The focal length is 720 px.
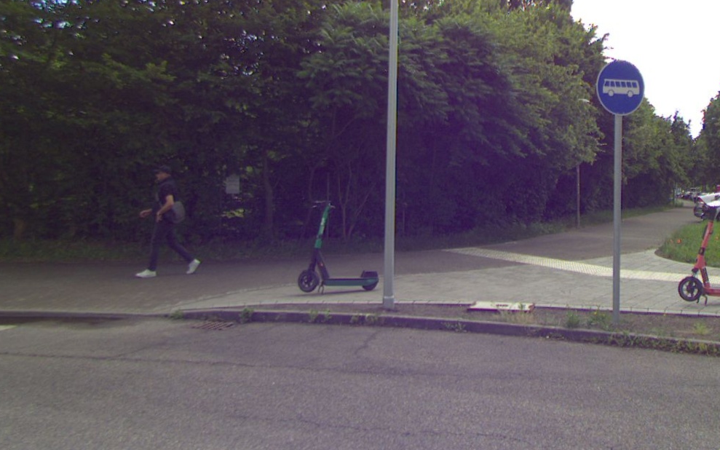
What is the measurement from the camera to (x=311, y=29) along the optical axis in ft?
46.8

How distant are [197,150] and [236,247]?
212cm

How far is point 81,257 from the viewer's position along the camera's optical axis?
14543mm

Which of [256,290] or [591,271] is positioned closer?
[256,290]

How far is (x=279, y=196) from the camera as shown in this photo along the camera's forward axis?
19.6 m

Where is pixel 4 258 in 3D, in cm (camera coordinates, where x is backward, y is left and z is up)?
(-1420, 635, -55)

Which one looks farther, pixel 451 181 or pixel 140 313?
pixel 451 181

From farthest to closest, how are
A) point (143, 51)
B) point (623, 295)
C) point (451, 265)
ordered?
point (143, 51), point (451, 265), point (623, 295)

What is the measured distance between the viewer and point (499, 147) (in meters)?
16.1

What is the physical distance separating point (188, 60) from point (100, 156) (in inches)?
106

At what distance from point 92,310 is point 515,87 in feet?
34.4

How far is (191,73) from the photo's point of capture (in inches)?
566

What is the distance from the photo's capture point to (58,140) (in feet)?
60.6

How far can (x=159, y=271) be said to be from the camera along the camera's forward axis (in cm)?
1292

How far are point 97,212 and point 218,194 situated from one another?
8.33 ft

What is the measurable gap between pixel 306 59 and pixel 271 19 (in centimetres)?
117

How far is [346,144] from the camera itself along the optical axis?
16402 mm

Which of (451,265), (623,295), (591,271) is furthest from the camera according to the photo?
(451,265)

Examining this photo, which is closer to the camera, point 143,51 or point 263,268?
point 263,268

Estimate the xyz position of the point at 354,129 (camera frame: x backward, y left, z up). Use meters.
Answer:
(-16.63, 0.08, 2.12)

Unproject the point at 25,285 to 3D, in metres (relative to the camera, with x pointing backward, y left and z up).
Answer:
(-11.40, 4.80, -0.82)

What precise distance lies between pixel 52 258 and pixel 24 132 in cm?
291

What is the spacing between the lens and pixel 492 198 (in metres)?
19.7
